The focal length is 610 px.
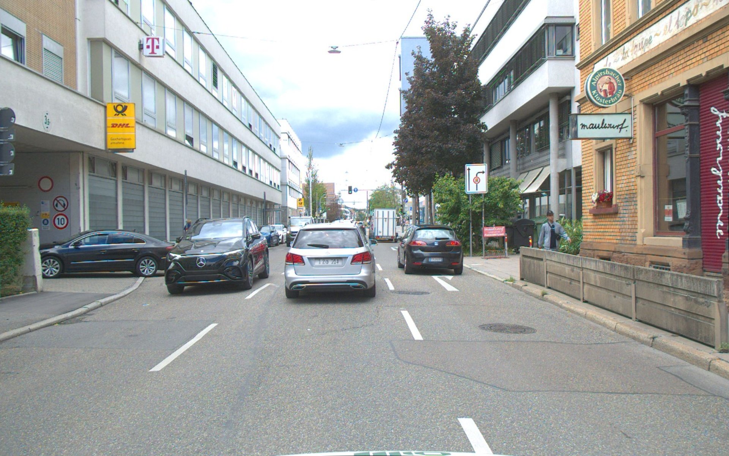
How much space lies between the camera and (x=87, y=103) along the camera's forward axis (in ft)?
69.3

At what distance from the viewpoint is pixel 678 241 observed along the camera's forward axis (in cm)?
1125

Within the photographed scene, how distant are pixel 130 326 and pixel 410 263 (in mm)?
9352

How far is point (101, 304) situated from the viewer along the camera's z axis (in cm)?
1263

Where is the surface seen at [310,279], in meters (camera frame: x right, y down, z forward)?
(-1.11, 0.98, 11.40)

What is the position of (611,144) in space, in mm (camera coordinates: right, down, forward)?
(5537, -1754, 14087)

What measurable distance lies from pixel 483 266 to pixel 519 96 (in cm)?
1515

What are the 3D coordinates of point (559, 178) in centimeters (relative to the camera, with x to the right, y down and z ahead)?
(900, -208, 2920)

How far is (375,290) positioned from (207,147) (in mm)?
29402

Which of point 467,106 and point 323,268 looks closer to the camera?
point 323,268

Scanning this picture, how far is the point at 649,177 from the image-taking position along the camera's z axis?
12.5m

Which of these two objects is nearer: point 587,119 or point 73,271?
point 587,119

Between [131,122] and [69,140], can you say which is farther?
[131,122]

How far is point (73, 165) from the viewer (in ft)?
73.9

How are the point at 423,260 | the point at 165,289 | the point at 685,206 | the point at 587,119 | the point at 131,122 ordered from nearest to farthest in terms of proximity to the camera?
the point at 685,206 < the point at 587,119 < the point at 165,289 < the point at 423,260 < the point at 131,122

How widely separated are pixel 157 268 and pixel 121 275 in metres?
1.47

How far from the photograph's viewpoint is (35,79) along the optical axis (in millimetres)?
17684

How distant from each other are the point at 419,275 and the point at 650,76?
8.08 m

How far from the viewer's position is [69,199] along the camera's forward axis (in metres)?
22.4

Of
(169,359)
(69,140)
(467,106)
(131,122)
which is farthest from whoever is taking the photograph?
(467,106)

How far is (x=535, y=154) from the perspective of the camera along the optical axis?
113 ft

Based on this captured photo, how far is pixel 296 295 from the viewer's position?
12.3 m

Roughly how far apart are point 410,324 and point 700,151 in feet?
19.8
